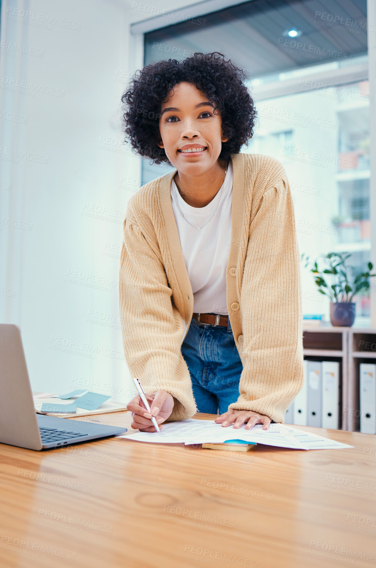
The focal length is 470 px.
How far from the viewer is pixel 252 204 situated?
125 centimetres

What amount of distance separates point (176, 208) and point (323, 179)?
2.10 metres

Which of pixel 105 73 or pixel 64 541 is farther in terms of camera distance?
pixel 105 73

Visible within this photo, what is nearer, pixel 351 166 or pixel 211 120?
pixel 211 120

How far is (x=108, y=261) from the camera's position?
3.44 meters

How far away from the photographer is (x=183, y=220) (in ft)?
4.53

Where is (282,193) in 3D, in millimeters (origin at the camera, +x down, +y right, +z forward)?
(-239, 249, 1247)

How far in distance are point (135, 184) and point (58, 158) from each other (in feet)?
2.78

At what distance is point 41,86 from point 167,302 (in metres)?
2.21

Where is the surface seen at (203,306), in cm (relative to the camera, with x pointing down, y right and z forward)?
(7, 5, 141)

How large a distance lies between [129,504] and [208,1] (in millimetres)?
3654

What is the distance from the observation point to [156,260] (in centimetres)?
132

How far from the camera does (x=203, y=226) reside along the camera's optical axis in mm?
1370

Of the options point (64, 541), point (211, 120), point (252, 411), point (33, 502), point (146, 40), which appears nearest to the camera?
point (64, 541)

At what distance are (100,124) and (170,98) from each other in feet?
7.31

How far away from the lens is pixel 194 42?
3.59 metres

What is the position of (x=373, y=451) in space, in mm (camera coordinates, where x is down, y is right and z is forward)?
(282, 313, 795)

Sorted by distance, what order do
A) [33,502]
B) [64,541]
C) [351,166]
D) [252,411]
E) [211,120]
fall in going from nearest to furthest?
[64,541]
[33,502]
[252,411]
[211,120]
[351,166]

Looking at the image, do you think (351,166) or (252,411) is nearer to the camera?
(252,411)

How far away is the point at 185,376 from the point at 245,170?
1.96 feet

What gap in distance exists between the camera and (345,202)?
3127mm

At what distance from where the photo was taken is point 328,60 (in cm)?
318

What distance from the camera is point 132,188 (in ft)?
12.1
